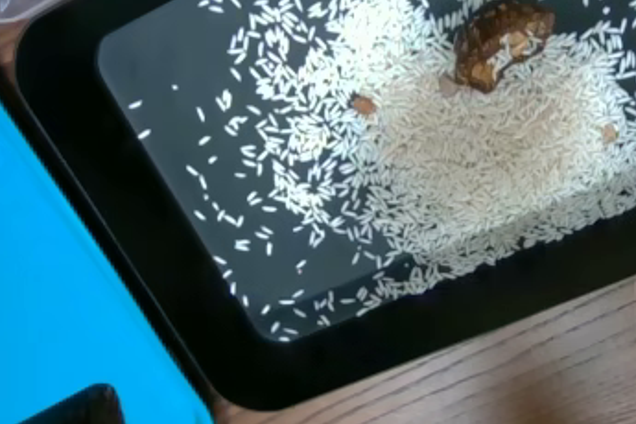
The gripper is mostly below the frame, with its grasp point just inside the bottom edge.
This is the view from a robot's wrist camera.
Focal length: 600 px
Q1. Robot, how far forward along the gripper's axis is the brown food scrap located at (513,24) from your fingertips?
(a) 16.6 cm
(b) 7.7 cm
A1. a

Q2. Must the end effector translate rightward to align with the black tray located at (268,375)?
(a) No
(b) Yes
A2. a

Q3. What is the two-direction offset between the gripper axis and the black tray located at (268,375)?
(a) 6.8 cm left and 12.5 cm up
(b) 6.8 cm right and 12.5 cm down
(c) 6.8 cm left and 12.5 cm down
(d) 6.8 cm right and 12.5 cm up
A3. c

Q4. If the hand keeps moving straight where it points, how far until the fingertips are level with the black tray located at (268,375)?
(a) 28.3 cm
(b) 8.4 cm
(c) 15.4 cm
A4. c

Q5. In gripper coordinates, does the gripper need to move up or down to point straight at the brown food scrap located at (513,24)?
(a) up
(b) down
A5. a

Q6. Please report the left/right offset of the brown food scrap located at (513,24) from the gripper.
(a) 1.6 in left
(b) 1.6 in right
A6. b

